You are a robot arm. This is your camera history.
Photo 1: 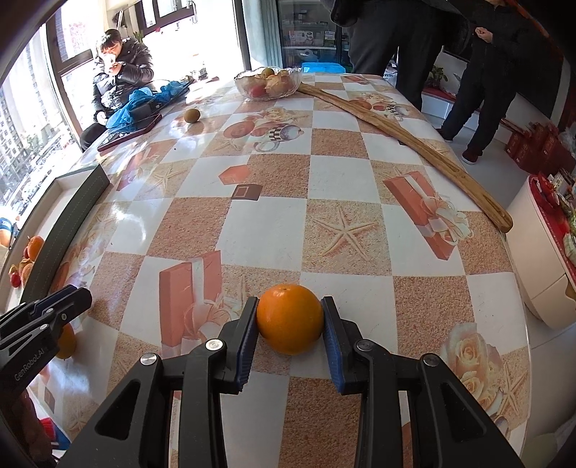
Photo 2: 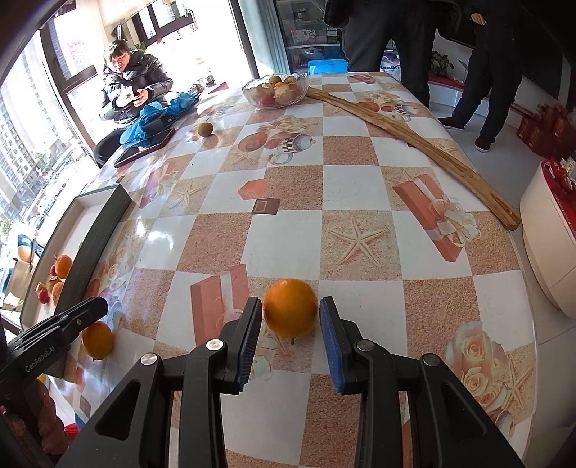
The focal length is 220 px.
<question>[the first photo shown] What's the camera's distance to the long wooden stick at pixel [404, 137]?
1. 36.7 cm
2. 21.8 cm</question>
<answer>2</answer>
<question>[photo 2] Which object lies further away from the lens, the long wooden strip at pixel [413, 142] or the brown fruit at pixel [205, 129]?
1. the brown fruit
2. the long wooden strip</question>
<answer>1</answer>
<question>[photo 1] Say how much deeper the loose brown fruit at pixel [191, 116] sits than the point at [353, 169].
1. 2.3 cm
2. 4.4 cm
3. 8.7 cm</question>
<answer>3</answer>
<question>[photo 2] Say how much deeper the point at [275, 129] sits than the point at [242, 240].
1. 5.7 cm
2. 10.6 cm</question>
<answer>2</answer>
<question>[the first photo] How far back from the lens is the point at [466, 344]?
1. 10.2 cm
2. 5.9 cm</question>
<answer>1</answer>
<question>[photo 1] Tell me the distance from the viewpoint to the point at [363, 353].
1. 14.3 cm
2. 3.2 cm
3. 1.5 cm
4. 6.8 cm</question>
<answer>4</answer>
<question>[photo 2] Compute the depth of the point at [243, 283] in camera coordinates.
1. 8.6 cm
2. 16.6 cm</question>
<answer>2</answer>
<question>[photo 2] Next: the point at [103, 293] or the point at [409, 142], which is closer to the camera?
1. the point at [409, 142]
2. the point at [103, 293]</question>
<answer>2</answer>
